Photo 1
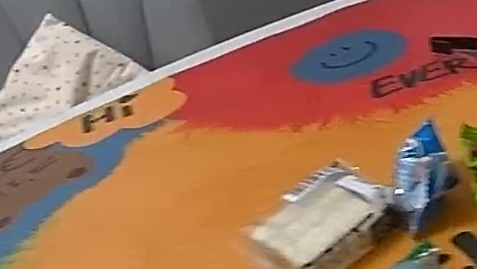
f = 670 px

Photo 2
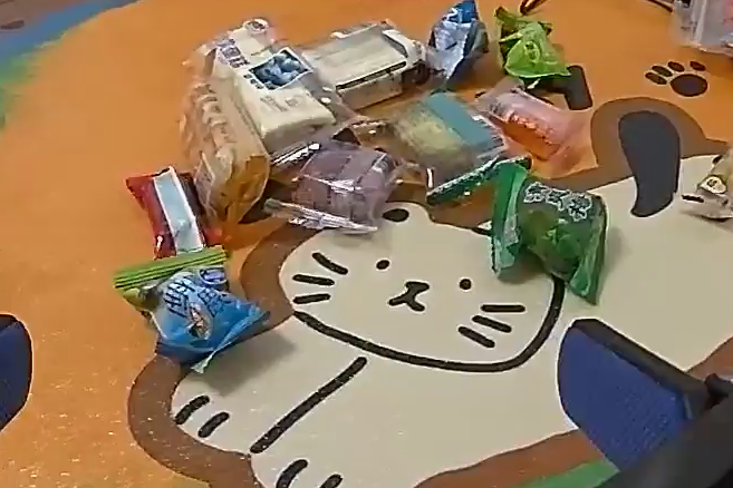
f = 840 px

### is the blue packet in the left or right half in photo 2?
left

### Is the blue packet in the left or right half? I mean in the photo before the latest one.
right

